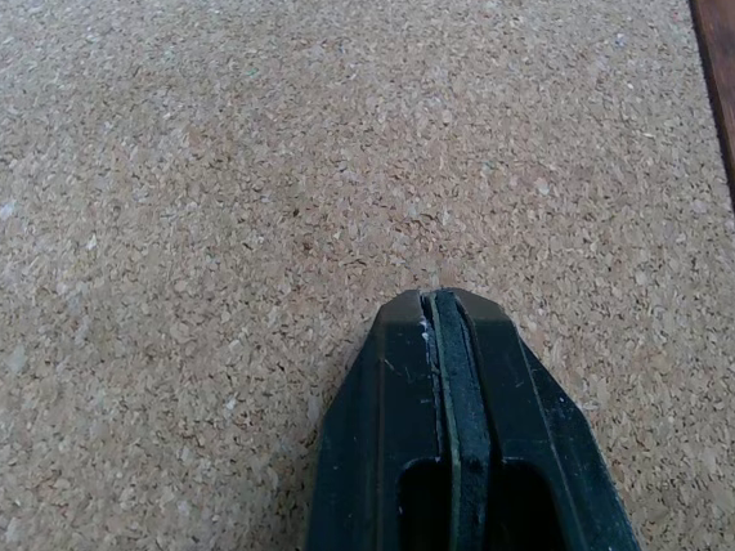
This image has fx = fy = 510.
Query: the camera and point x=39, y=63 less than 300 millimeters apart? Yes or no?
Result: Yes
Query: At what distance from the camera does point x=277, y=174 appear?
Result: I'd say 125 millimeters.
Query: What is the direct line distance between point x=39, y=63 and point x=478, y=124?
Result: 127 millimeters
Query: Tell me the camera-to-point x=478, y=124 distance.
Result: The camera is 129 millimeters from point x=478, y=124.
